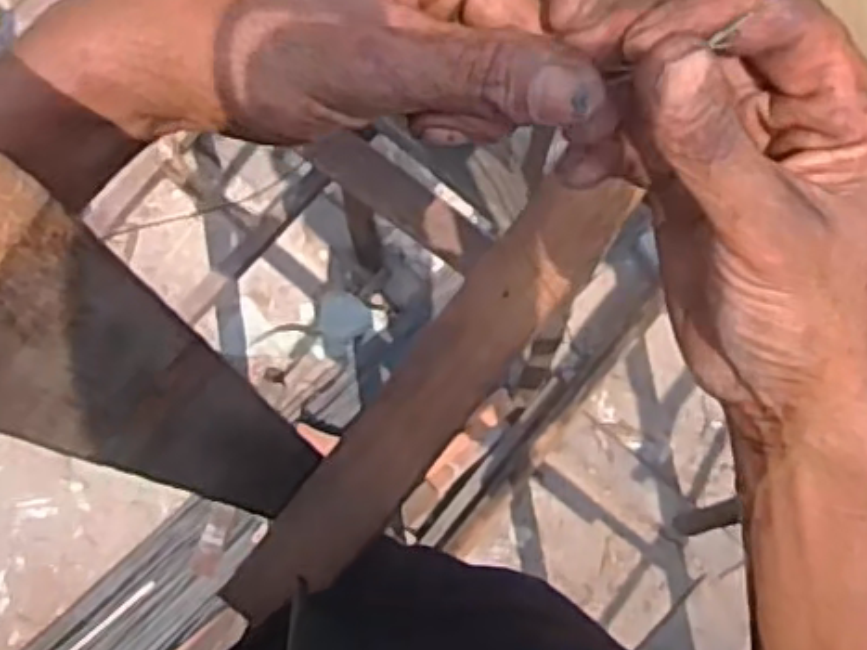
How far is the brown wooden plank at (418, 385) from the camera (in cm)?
58.1
